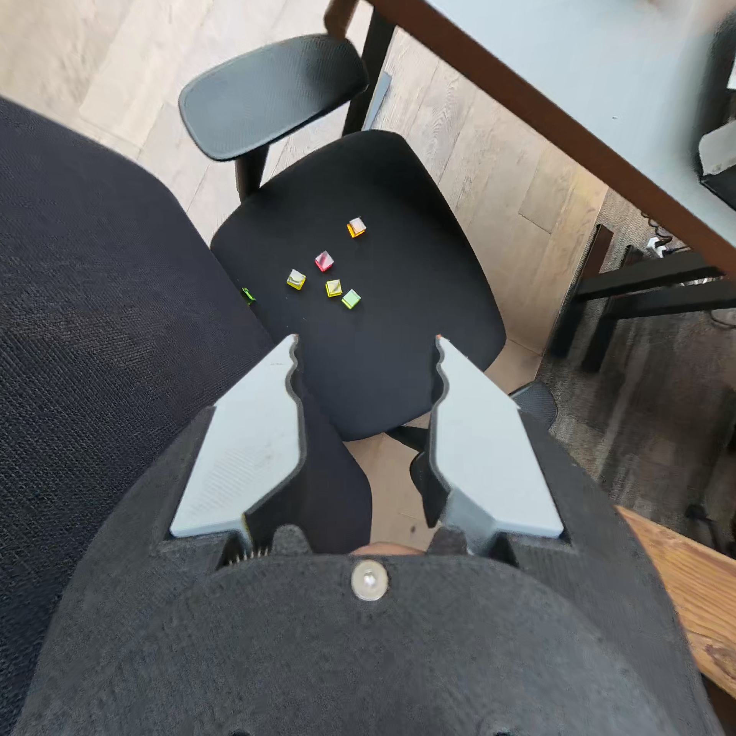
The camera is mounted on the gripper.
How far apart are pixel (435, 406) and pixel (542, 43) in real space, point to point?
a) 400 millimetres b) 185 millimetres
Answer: a)
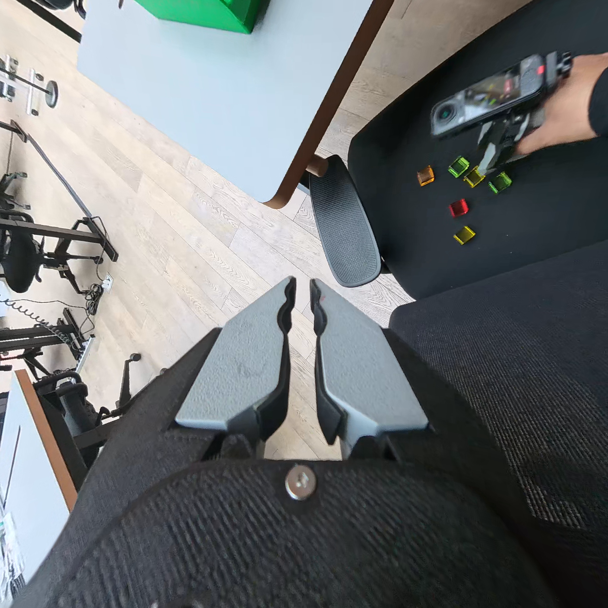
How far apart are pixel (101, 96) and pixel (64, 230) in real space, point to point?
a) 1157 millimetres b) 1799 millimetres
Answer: a)
